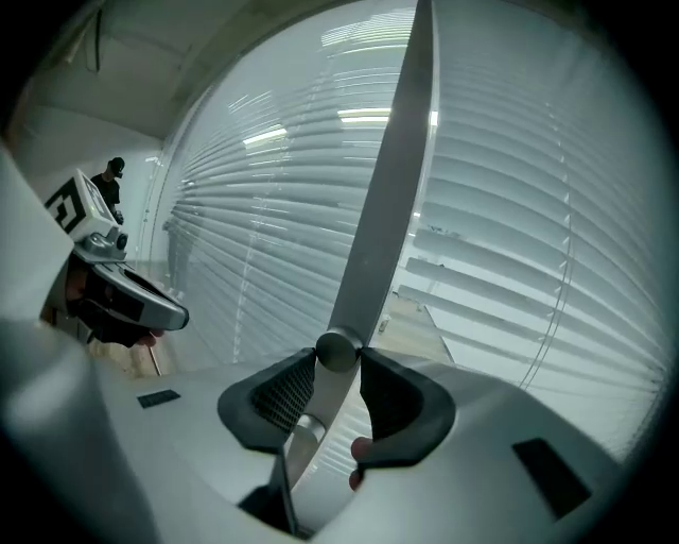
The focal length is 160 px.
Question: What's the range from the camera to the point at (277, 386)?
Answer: 2.5 in

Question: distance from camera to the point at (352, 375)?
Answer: 3.9 in

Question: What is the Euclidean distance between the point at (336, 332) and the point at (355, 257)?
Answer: 1.9 in

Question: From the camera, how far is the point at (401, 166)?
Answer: 3.6 in

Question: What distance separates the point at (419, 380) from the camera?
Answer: 2.2 in

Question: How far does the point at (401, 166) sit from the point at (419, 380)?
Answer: 4.8 in

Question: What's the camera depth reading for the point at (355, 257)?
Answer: 3.9 in

